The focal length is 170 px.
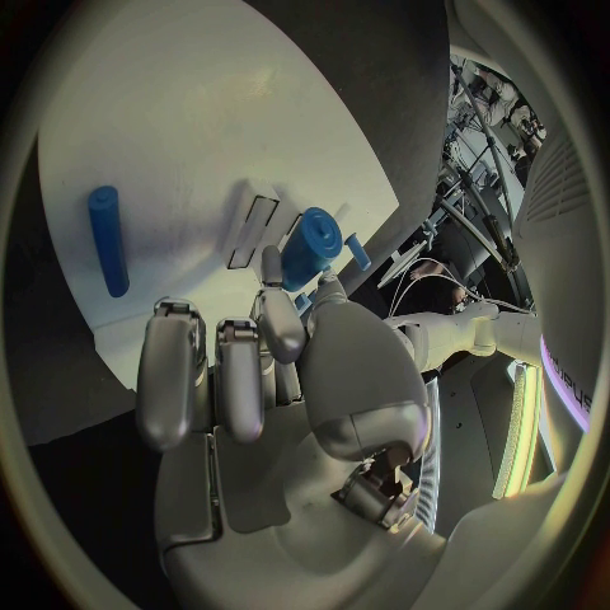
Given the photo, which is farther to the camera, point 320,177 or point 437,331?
point 437,331

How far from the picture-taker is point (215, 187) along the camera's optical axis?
0.08 m

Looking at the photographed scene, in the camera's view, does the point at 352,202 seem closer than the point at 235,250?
No

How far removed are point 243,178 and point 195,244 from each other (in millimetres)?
49

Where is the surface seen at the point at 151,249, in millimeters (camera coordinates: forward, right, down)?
(80, -91, -27)

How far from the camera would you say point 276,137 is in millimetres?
81

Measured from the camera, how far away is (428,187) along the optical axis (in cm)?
29.1

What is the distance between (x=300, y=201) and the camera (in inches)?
5.15

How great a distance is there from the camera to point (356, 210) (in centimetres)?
20.0

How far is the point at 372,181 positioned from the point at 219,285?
0.19m

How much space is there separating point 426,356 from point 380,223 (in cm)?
24.5

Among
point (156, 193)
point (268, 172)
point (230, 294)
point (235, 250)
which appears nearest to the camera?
point (156, 193)

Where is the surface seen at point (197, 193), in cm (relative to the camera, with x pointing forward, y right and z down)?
(7.8, -5.7, -5.0)

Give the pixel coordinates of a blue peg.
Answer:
(107, 239)

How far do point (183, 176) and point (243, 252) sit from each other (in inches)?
2.52

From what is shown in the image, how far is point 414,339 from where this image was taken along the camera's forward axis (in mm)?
321

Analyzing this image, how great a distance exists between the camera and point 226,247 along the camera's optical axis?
0.12 metres

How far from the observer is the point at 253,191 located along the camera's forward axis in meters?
0.09
